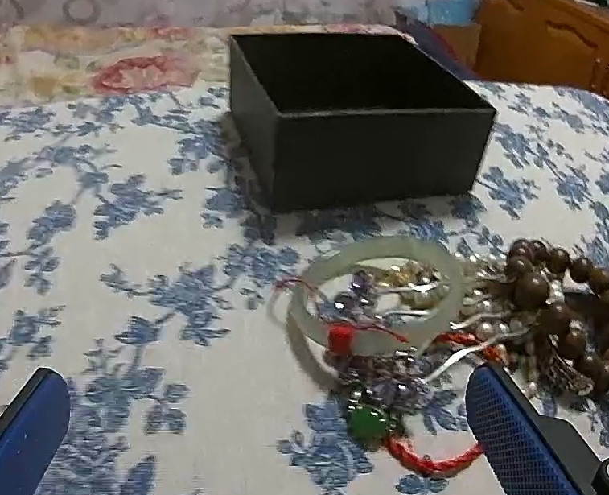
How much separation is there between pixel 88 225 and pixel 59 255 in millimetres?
25

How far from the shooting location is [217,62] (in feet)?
3.785

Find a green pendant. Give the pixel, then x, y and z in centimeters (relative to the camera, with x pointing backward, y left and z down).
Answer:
(371, 420), at (-16.4, -2.4, 6.0)

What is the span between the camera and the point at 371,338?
17.4cm

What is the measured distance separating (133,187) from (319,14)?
2087 millimetres

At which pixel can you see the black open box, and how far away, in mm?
(363, 134), 237 mm

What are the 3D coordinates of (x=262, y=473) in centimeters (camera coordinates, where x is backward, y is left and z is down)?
(-15.3, 1.3, 7.6)

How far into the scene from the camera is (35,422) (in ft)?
0.288

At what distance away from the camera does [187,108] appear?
13.40 inches

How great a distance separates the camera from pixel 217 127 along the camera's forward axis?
322 millimetres

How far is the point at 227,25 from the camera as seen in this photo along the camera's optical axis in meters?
2.006

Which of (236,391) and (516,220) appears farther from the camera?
(516,220)

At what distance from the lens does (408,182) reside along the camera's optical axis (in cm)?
26.8

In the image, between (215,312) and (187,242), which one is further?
(187,242)

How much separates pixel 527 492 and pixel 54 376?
0.339ft

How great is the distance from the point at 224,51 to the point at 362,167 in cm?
109.9

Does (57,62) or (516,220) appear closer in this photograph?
(516,220)

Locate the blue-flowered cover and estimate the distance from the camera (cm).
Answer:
(125,295), 20.5 cm

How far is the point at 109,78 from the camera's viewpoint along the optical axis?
1.046 m

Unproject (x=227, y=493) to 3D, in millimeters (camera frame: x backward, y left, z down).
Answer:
(-146, 24, 81)
